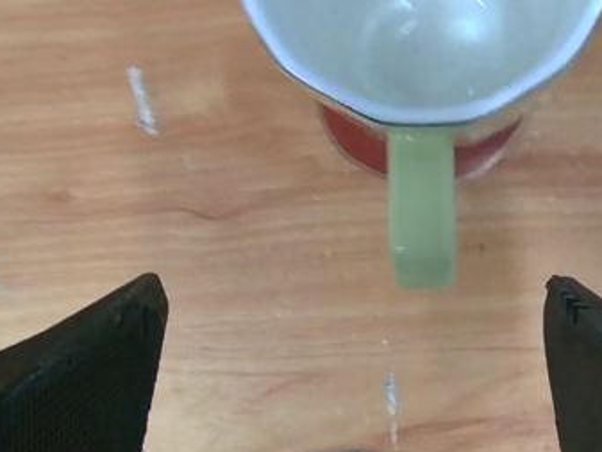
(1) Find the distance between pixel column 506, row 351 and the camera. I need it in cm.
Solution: Roughly 26.9 cm
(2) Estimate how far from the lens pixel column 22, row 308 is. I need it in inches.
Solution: Roughly 12.0 in
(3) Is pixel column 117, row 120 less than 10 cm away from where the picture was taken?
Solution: No
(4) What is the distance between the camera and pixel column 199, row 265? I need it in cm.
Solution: Roughly 29.1 cm
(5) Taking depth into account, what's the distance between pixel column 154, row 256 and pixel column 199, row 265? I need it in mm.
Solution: Roughly 17 mm
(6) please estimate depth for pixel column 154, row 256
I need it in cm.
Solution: Roughly 29.5 cm
